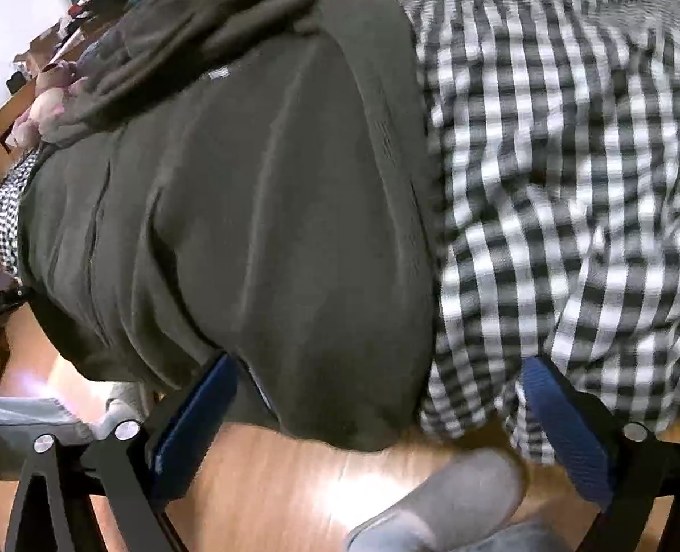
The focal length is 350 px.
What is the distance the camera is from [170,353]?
22.7cm

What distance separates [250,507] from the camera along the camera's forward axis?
19.81 inches

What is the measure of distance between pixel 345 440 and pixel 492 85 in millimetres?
217

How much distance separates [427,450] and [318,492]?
191 millimetres

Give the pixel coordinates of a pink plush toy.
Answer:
[41,116]

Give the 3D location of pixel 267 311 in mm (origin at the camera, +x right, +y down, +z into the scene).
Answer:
(-38, 18, 178)

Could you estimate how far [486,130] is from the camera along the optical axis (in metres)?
0.152

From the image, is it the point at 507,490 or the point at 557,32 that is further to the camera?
the point at 507,490

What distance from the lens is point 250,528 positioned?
1.574ft

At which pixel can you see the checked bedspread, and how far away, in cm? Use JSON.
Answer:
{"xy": [610, 177], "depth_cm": 12.1}

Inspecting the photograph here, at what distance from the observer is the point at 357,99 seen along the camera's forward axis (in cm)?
18.3

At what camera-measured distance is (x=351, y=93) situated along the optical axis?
18.6 cm

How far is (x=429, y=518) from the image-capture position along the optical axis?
13.40 inches

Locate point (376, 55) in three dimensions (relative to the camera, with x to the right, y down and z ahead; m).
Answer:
(0.019, -0.133, 0.180)

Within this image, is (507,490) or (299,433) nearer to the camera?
(299,433)

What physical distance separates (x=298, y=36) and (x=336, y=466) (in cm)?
56.9

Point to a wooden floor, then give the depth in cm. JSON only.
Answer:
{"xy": [281, 490], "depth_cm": 50.9}

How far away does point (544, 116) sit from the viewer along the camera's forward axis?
137 millimetres

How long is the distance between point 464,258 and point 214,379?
118mm

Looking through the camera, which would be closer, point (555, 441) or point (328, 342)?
point (555, 441)
